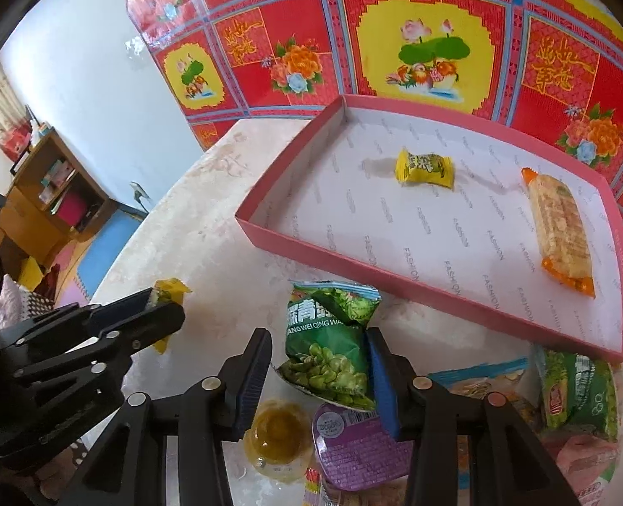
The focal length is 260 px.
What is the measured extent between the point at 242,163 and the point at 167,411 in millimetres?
227

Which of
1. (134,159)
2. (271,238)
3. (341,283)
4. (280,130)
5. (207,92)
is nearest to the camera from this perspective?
(341,283)

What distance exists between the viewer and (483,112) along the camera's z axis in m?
0.162

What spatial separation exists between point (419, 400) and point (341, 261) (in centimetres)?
7.8

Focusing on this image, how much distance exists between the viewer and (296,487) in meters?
0.090

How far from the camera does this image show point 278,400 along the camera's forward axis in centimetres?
11.9

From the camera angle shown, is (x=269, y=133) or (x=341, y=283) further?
(x=269, y=133)

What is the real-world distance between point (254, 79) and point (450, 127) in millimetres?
217

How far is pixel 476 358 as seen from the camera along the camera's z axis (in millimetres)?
107

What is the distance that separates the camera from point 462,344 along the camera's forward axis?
0.114m

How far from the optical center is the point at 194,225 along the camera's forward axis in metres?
0.205

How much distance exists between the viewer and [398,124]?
215 mm

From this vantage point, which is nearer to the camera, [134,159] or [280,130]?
[280,130]

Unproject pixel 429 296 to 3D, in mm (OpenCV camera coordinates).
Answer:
(57, 21, 115)

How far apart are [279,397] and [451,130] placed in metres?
0.248

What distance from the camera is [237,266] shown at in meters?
0.171

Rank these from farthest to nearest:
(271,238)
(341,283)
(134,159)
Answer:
(134,159) → (271,238) → (341,283)

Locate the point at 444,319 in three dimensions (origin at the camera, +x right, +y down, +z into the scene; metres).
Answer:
(0.072, 0.036, 0.123)

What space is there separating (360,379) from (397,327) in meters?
0.046

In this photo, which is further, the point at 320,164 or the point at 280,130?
the point at 280,130

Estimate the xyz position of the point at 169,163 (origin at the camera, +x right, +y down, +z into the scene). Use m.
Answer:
(-0.349, -0.226, 0.541)

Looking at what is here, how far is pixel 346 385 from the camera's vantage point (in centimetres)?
9.1

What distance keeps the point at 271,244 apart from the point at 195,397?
10.6 cm
